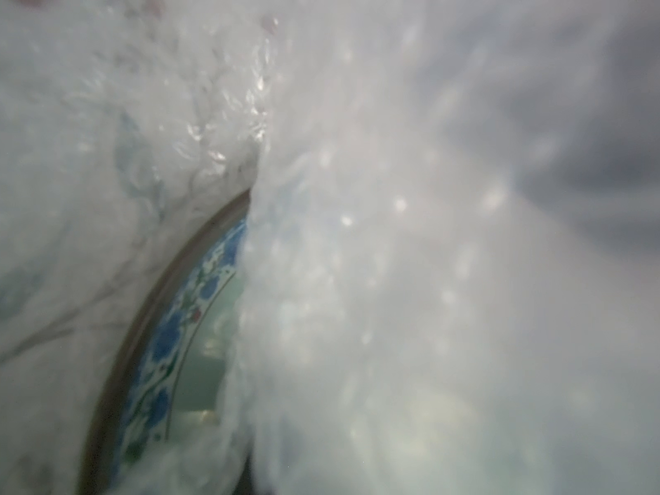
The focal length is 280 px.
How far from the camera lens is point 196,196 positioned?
76 mm

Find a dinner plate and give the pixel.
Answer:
(171, 326)

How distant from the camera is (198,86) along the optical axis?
75mm

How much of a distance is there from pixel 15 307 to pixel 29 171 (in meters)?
0.026

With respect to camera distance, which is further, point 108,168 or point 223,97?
point 223,97

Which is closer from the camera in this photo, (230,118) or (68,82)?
(68,82)

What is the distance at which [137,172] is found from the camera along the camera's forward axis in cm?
6.4

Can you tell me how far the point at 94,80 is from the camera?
0.057m

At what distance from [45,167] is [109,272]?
0.024 metres

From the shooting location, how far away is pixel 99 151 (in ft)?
0.191

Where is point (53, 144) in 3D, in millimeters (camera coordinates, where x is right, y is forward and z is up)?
(-59, 52, 21)

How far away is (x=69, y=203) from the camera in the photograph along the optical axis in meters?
0.055

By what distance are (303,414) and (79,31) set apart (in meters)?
0.103

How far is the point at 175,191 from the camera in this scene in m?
0.071

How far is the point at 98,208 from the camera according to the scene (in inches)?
2.31

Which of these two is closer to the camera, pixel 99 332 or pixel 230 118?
pixel 99 332

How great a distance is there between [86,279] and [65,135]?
0.030m

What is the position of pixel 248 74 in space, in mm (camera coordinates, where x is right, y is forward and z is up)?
(-27, 87, 53)
